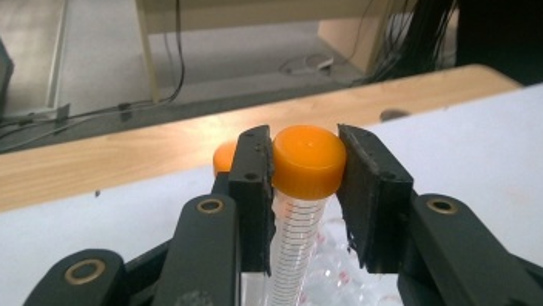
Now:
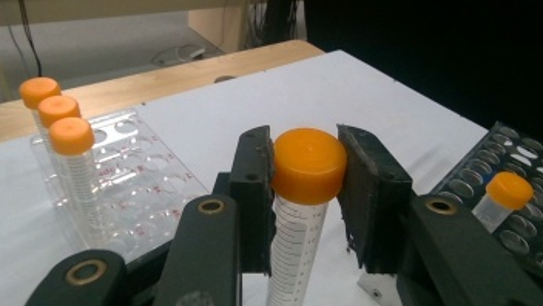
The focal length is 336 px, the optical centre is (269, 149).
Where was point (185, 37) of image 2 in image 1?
[314, 47]
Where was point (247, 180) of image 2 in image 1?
on the gripper
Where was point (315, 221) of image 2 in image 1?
moved
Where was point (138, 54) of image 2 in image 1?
[267, 62]
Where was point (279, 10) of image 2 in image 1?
[428, 22]
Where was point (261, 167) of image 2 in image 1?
on the gripper
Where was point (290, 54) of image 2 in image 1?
[471, 85]
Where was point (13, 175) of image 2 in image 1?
[170, 221]
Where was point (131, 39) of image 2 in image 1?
[263, 46]
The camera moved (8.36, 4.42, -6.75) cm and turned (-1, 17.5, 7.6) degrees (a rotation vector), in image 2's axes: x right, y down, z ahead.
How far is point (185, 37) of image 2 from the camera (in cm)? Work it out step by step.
Match in image 1: (314, 47)
Lens distortion: small
Corrected for the turn = (314, 47) rotated by (1, -17.5, -7.6) degrees = (196, 41)
Disparity in x = 196 - 185 = 11 px
Pixels from centre = 196 - 269 = -73 px
Depth = (focal length * move right - pixels from centre * move ahead) / disparity = (336 * 8.36 - (-73) * (-6.75)) / 11 = (2808.96 - 492.75) / 11 = 2316.21 / 11 = 210.6 cm
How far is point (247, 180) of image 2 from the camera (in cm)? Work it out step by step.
Match in image 1: it moves with the camera, so can't triangulate
Estimated depth: about 7.6 cm
